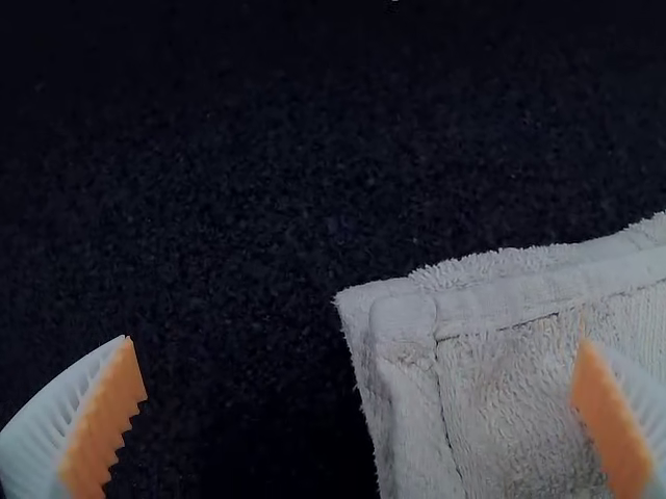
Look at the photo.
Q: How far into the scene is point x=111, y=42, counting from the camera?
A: About 193 mm.
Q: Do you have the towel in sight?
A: Yes.
